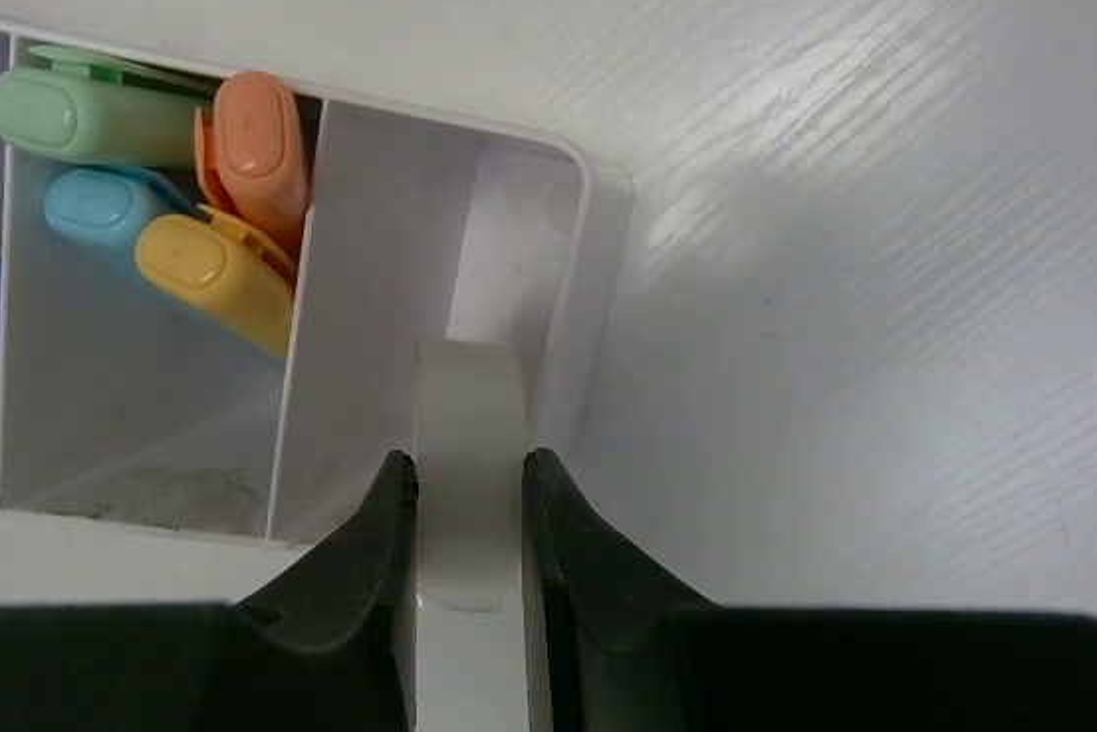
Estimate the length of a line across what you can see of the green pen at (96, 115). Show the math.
Actual span: about 1.9 cm
Edges: (84, 164), (110, 58)
Apparent span = sqrt((110 - 84)^2 + (164 - 58)^2) = 109 px
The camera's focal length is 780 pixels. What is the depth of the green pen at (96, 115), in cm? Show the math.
Depth = focal length * actual span / apparent span = 780 * 1.9 / 109 = 13.6 cm
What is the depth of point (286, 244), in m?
0.15
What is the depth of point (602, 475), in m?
0.23
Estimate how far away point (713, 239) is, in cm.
21.1
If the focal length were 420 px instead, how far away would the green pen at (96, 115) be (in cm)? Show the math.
Depth = focal length * actual span / apparent span = 420 * 1.9 / 109 = 7.3 cm
